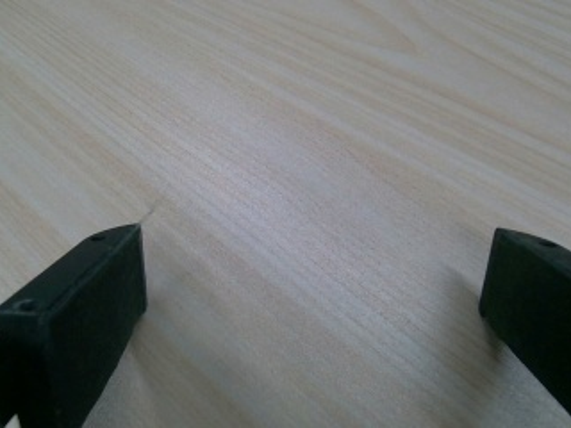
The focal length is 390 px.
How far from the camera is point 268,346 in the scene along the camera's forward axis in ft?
0.313

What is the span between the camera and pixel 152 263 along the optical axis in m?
0.105

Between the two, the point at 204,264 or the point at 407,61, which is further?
the point at 407,61

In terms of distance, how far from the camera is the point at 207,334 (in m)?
0.096

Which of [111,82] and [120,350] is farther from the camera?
[111,82]

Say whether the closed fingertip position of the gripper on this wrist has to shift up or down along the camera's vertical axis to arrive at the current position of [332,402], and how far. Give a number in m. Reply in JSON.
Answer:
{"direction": "down", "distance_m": 0.037}

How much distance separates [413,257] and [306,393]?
46 millimetres

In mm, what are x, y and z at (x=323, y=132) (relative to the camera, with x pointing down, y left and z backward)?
(-27, -12, -127)

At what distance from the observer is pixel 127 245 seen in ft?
0.248

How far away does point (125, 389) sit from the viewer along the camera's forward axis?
3.53 inches

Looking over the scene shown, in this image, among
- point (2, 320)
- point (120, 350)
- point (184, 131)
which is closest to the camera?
point (2, 320)

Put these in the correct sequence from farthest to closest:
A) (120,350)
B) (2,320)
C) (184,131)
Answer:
1. (184,131)
2. (120,350)
3. (2,320)

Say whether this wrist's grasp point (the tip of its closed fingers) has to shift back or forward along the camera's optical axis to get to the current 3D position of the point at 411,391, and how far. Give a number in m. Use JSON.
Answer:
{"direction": "back", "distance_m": 0.021}

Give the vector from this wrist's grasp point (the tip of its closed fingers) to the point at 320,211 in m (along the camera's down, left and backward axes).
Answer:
(-0.007, -0.005, -0.001)

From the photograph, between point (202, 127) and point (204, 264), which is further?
point (202, 127)

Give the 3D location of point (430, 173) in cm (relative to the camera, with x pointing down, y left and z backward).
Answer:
(-1.2, -4.5, -12.1)

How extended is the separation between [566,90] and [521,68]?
0.017 m

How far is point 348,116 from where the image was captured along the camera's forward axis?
0.131m

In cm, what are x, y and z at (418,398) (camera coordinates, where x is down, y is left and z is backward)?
(4.3, -3.1, -9.1)

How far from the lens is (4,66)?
0.139 metres

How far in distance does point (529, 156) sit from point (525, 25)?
6.6cm

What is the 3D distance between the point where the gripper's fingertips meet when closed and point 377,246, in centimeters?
2.1

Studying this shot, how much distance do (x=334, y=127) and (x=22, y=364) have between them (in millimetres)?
105

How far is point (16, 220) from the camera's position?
109 millimetres

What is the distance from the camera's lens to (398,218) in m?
0.113

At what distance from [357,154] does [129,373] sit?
0.292 ft
